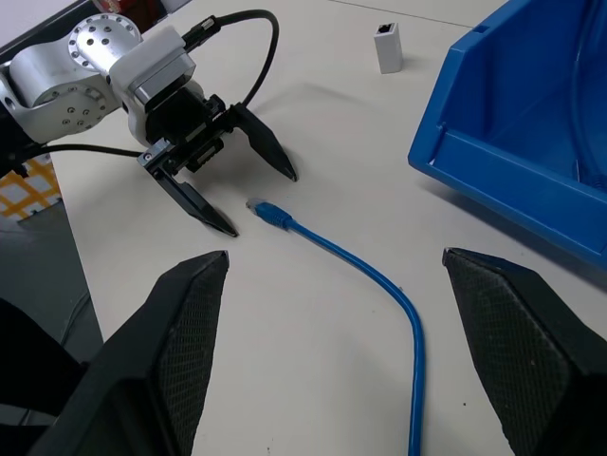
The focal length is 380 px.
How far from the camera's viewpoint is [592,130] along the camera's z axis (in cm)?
21.1

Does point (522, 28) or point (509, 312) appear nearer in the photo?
point (509, 312)

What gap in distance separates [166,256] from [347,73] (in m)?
0.226

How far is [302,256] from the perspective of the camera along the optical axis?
0.244 meters

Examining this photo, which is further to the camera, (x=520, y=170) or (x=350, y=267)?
(x=350, y=267)

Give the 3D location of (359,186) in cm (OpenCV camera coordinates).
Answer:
(4.2, -2.9, 26.1)

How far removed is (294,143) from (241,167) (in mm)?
49

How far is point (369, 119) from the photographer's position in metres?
0.299

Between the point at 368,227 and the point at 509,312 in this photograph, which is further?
the point at 368,227

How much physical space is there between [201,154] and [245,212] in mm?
56

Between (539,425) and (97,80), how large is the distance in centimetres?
32.4

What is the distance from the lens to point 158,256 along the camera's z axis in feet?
0.961

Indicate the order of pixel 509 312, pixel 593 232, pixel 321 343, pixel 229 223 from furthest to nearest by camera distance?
pixel 229 223, pixel 321 343, pixel 593 232, pixel 509 312

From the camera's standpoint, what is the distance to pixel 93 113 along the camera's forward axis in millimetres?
301

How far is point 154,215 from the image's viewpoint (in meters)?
0.324

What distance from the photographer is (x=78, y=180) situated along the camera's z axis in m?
0.405

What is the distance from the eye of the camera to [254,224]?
0.275 m

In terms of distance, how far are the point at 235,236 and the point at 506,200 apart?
0.577 feet

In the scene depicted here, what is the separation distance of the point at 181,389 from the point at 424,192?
0.673 ft

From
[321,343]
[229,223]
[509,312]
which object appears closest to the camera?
[509,312]

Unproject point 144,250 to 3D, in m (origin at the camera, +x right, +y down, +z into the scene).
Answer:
(-0.125, 0.018, 0.303)

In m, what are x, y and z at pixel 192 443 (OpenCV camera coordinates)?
(-0.021, 0.042, 0.072)

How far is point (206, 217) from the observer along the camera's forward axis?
0.892 ft
